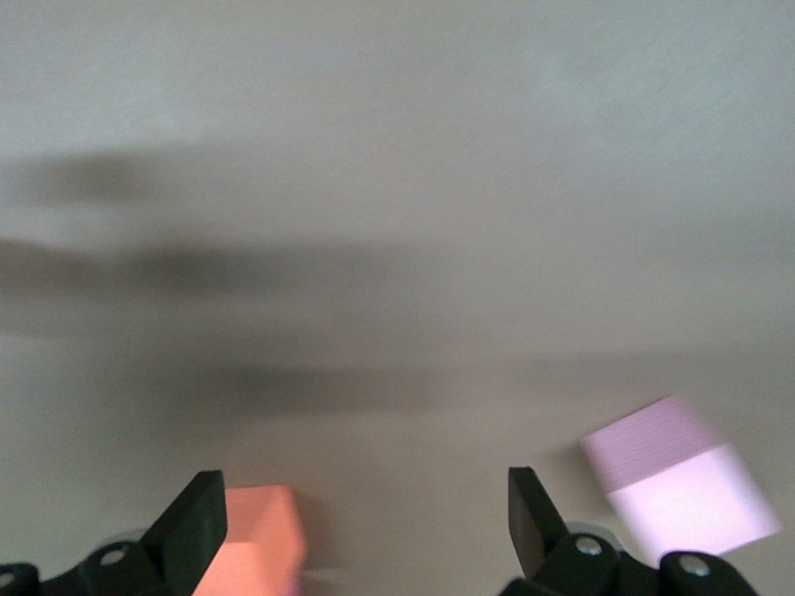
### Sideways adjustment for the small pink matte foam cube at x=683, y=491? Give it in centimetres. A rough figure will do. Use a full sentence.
The lateral offset of the small pink matte foam cube at x=683, y=491 from the gripper fingertips is 17 centimetres right.

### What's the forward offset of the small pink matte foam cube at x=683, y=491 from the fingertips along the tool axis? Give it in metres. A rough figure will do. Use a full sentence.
Looking down the gripper's axis, the fingertips are behind the small pink matte foam cube at x=683, y=491 by 0.09 metres.

